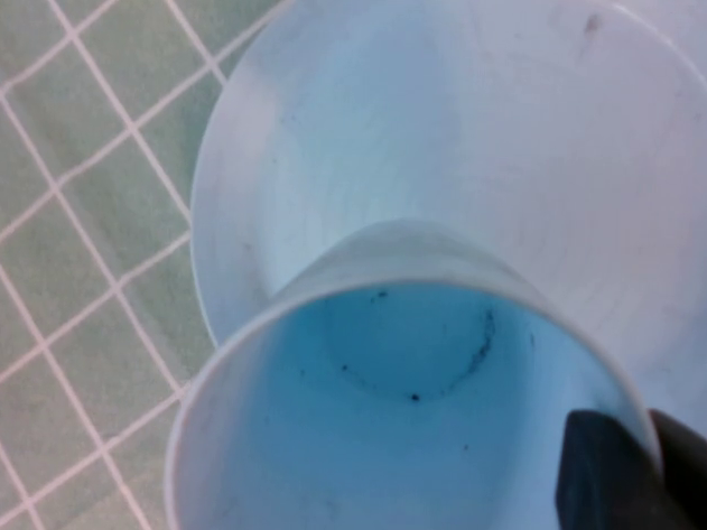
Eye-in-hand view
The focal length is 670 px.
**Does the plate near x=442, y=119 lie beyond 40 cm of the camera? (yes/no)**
no

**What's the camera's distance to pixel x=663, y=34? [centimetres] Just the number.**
22.2

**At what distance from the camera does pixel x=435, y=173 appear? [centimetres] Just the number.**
23.9

